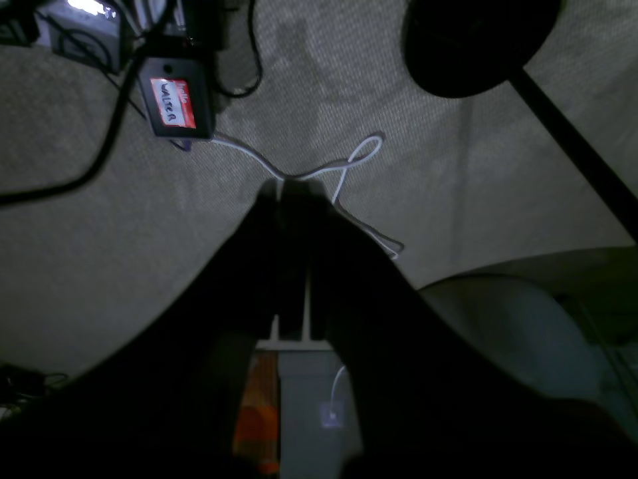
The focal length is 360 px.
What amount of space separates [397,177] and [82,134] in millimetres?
603

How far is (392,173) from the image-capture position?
0.754 meters

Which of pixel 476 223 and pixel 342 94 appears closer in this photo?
pixel 342 94

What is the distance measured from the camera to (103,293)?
99.4 cm

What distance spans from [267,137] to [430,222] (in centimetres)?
43.8

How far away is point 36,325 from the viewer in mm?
1094

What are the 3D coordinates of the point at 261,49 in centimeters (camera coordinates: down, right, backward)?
(-29.0, -8.8, -55.1)

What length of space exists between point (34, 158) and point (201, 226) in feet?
1.108

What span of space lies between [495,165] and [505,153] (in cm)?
3.3

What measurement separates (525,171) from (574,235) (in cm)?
31.7

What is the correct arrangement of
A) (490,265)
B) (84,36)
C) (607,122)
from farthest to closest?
(490,265)
(607,122)
(84,36)

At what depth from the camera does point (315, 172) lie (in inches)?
28.98

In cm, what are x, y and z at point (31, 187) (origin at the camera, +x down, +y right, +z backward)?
(-10.5, -58.0, -69.9)

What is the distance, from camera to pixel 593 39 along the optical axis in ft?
1.895

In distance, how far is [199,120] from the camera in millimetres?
561

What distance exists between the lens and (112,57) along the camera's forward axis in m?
0.505

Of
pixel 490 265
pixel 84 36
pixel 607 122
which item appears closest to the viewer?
pixel 84 36

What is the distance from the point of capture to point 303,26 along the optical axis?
0.530 meters

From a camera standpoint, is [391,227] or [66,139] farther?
[391,227]

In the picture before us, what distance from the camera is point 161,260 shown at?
904mm

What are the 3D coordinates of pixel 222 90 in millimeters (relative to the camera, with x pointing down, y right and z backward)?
(-247, -161, -594)

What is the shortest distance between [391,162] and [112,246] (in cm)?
67.2
